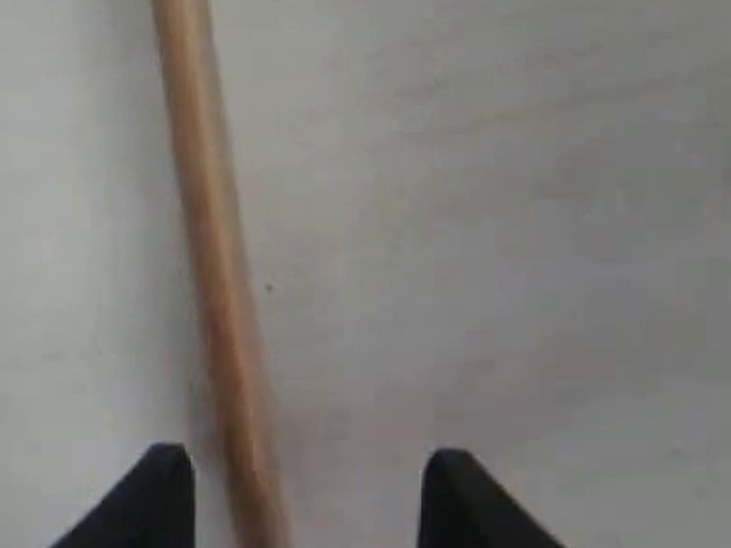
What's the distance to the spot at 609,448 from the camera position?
About 14 cm.
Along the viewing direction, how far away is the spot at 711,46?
About 13 cm.
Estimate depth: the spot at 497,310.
About 14 cm.
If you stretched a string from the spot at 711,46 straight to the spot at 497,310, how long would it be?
About 5 cm.
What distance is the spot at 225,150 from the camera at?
About 13 cm.
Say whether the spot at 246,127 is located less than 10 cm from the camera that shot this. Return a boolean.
False
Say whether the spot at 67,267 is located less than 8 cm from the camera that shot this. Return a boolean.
False
